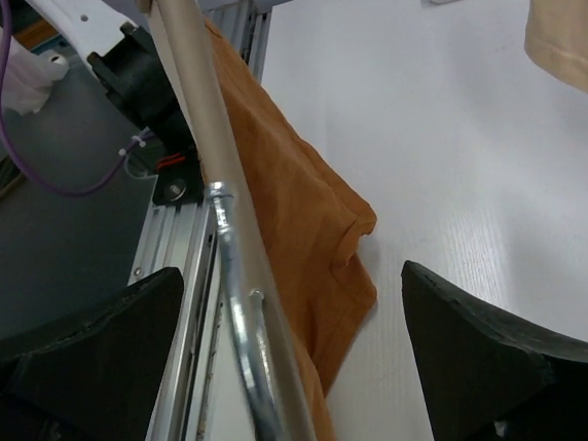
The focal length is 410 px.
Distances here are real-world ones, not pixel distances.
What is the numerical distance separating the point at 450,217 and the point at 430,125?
0.363 feet

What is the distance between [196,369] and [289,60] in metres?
0.407

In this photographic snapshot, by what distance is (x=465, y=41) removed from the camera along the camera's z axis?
0.456 m

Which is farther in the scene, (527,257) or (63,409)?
(527,257)

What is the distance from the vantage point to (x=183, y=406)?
376 mm

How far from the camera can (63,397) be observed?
0.078 meters

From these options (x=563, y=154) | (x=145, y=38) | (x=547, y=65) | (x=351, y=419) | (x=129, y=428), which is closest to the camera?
(x=129, y=428)

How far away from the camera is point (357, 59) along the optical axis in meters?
0.507

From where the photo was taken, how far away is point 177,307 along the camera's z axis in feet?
0.474

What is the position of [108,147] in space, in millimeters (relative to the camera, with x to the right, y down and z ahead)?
(-275, -108, 608)

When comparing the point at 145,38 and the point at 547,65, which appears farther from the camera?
the point at 145,38

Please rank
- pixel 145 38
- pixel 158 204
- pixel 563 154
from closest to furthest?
pixel 563 154
pixel 145 38
pixel 158 204

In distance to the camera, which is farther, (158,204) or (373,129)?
(158,204)

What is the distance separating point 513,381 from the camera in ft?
0.227

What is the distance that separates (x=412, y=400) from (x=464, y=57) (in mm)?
364

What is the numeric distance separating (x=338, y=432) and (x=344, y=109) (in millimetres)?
335

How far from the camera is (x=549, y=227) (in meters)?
0.324

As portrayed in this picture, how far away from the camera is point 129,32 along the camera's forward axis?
41.0 centimetres

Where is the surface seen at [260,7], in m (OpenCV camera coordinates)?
(-0.055, -0.351, 0.669)

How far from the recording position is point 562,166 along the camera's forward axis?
1.132 feet

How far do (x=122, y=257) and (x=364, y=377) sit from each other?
1.039 feet

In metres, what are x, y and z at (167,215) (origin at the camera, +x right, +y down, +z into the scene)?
(-0.152, -0.006, 0.492)

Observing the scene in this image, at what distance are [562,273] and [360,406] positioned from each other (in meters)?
0.187
